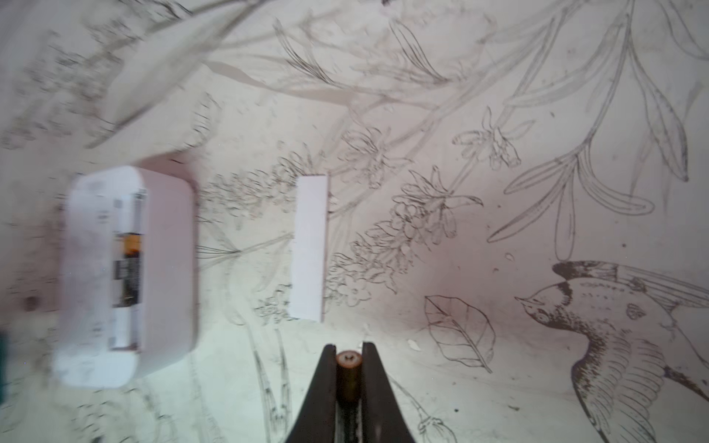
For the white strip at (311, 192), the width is 1.0 in.
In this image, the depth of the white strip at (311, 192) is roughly 7.2 in.
